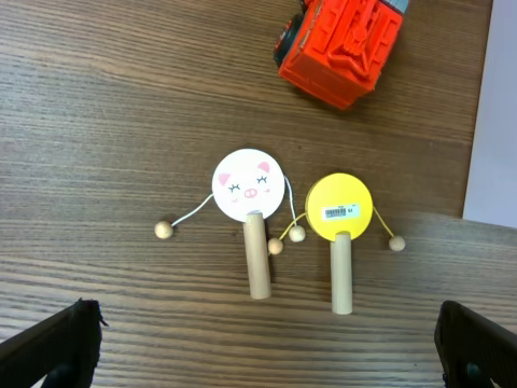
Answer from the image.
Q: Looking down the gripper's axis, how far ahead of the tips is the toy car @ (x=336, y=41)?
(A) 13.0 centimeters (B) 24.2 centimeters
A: (A)
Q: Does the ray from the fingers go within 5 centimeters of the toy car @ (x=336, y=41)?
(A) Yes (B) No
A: (B)
